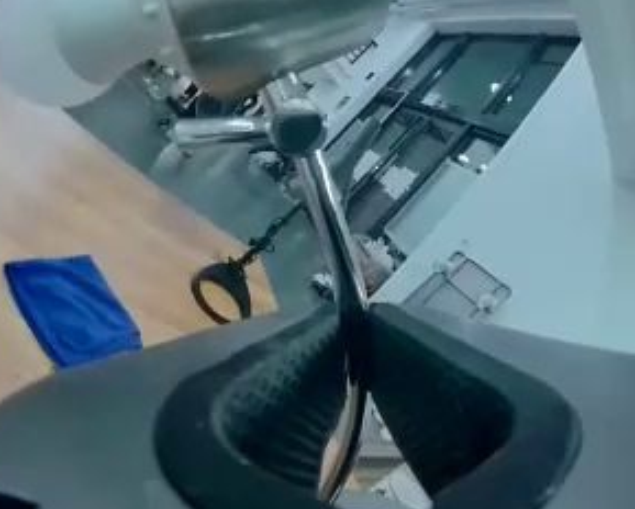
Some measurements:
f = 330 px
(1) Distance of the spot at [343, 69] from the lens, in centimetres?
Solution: 526.7 centimetres
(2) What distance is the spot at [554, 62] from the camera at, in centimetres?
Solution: 302.6 centimetres
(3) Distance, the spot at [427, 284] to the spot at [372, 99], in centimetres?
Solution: 349.0 centimetres
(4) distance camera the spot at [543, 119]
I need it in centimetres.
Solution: 259.5 centimetres
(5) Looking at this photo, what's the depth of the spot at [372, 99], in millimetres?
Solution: 4956 millimetres
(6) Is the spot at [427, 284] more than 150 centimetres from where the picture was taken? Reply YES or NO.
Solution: YES
